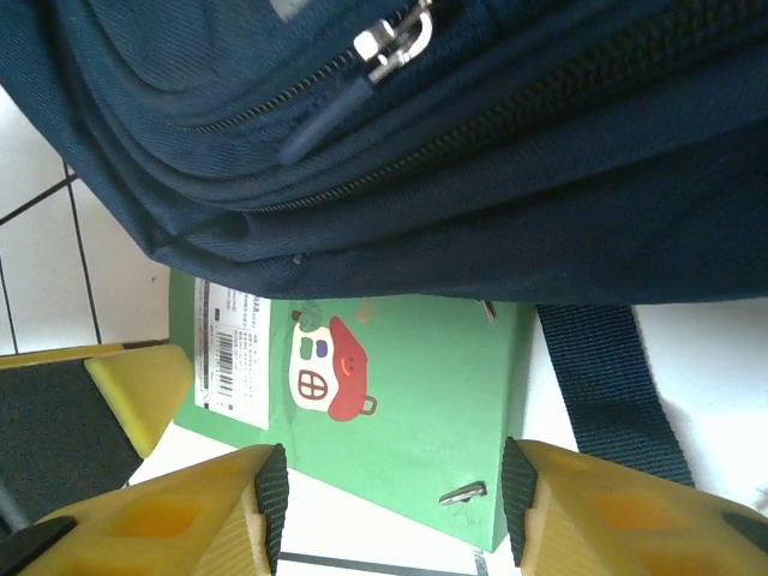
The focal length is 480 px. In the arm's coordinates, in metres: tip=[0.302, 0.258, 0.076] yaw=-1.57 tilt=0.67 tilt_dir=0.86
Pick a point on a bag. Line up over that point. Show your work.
Bag: pixel (556, 150)
Going straight down, the gripper lands at: (481, 406)
Gap right in the image ≈ 0.030 m
Gap up in the image ≈ 0.058 m
Image right, in the arm's axes = (cos(yaw), sin(yaw)) = (cos(-1.57), sin(-1.57)) = (0.001, -1.000)
Image up, in the arm's axes = (-sin(yaw), cos(yaw)) = (1.000, 0.001)
Move = gap right × image right + gap up × image up = 0.030 × (0.001, -1.000) + 0.058 × (1.000, 0.001) = (0.058, -0.030) m
Target = tip + move = (0.302, 0.258) + (0.058, -0.030) = (0.360, 0.228) m
Length of the move = √(0.058² + (-0.030)²) = 0.065 m
Already lined up (within 0.02 m)? 0.065 ≥ 0.02, so no
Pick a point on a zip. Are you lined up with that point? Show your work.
Zip: pixel (676, 35)
Going straight down, the gripper lands at: (481, 406)
Gap right in the image ≈ 0.047 m
Gap up in the image ≈ 0.070 m
Image right, in the arm's axes = (cos(yaw), sin(yaw)) = (cos(-1.57), sin(-1.57)) = (0.001, -1.000)
Image up, in the arm's axes = (-sin(yaw), cos(yaw)) = (1.000, 0.001)
Move = gap right × image right + gap up × image up = 0.047 × (0.001, -1.000) + 0.070 × (1.000, 0.001) = (0.070, -0.047) m
Target = tip + move = (0.302, 0.258) + (0.070, -0.047) = (0.372, 0.211) m
Length of the move = √(0.070² + (-0.047)²) = 0.084 m
Lined up (within 0.02 m)? 0.084 ≥ 0.02, so no
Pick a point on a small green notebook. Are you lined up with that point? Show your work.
Small green notebook: pixel (390, 399)
Going straight down, the gripper lands at: (481, 406)
Gap right in the image ≈ -0.030 m
Gap up in the image ≈ -0.001 m
Image right, in the arm's axes = (cos(yaw), sin(yaw)) = (cos(-1.57), sin(-1.57)) = (0.001, -1.000)
Image up, in the arm's axes = (-sin(yaw), cos(yaw)) = (1.000, 0.001)
Move = gap right × image right + gap up × image up = -0.030 × (0.001, -1.000) + (-0.001) × (1.000, 0.001) = (-0.001, 0.030) m
Target = tip + move = (0.302, 0.258) + (-0.001, 0.030) = (0.301, 0.288) m
Length of the move = √((-0.001)² + 0.030²) = 0.030 m
Lined up (within 0.02 m)? 0.030 ≥ 0.02, so no
